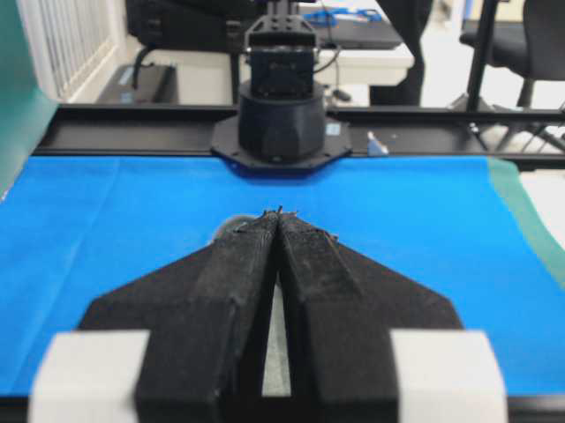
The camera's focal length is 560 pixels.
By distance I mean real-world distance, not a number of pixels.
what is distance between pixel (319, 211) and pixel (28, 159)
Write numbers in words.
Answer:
eighteen inches
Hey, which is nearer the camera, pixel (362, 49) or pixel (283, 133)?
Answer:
pixel (283, 133)
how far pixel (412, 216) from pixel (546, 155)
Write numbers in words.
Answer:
eleven inches
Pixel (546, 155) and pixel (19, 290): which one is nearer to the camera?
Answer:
pixel (19, 290)
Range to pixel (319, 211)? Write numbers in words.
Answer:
twenty-nine inches
